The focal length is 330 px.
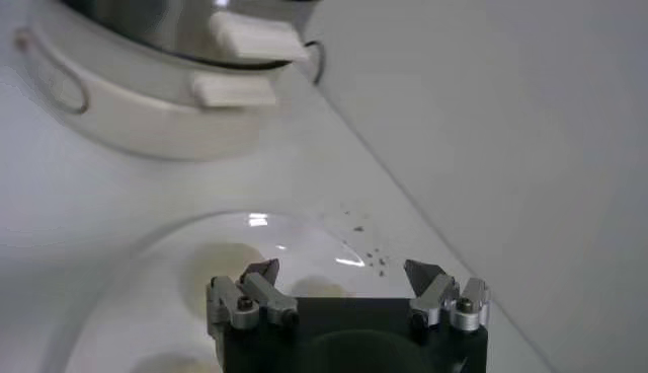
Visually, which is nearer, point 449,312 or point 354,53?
point 449,312

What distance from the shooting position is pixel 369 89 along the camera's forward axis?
52.5cm

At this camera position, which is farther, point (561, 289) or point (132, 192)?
point (561, 289)

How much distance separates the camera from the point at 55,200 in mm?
301

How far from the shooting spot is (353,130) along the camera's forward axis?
0.55 meters

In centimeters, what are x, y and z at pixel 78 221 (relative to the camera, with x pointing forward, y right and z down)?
(30.1, -22.8, 3.1)

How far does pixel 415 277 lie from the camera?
200mm

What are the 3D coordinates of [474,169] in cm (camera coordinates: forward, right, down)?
(46.5, 20.6, -2.6)

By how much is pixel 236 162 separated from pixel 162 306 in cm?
18.7

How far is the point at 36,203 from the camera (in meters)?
0.29

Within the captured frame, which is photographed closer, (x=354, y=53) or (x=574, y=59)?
(x=574, y=59)

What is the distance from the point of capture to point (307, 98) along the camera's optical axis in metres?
0.54

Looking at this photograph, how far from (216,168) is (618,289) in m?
0.48

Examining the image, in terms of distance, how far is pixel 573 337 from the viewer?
0.41m

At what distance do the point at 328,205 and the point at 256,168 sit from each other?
105mm

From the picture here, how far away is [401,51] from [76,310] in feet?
1.57

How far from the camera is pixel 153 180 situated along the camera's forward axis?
0.35m
